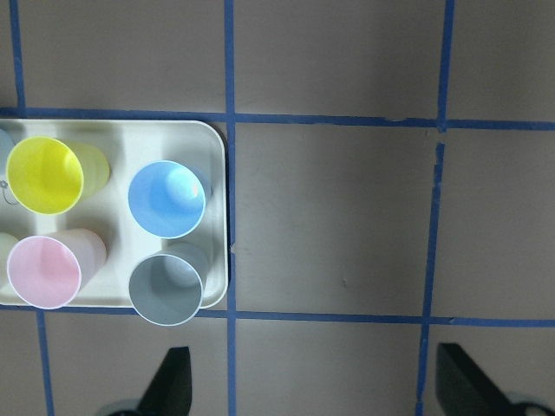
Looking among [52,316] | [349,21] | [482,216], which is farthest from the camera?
[52,316]

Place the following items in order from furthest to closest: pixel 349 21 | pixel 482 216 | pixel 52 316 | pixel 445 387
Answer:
pixel 52 316 > pixel 482 216 > pixel 349 21 > pixel 445 387

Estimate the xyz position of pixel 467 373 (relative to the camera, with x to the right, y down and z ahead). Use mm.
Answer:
(57, 50, 122)

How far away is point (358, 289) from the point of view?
491 mm

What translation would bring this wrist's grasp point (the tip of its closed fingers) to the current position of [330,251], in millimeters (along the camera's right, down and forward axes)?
(49, -7, 322)

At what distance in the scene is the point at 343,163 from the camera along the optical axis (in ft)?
1.520

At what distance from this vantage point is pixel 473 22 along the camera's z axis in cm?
43.4

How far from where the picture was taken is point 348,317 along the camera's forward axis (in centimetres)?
49.7

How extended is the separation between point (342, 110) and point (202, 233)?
0.706 ft

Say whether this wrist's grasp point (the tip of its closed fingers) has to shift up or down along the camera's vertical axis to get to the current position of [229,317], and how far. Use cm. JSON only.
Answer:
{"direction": "down", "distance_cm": 7.7}

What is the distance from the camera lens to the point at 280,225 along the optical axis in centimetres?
47.8

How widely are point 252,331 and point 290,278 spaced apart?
0.083m

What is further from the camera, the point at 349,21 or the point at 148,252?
the point at 148,252

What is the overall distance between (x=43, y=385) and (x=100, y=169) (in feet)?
1.007

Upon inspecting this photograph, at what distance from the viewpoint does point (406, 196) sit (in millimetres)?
469

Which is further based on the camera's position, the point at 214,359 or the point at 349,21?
the point at 214,359

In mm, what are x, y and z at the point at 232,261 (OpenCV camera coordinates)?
(-57, 62, 486)

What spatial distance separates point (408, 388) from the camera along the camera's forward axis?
51.3cm

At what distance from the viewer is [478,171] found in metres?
0.462

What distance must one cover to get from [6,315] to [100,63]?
0.333 m

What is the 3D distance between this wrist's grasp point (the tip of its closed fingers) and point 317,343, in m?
0.363

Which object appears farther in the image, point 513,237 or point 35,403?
point 35,403

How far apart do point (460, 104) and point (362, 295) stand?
0.248 m

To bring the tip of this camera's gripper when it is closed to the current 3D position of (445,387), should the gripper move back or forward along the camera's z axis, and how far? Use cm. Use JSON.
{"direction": "back", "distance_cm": 2.3}

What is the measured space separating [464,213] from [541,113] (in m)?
0.138

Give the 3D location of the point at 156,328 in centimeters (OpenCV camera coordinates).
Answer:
(-15.4, 14.8, 50.3)

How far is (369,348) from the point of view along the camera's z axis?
504 millimetres
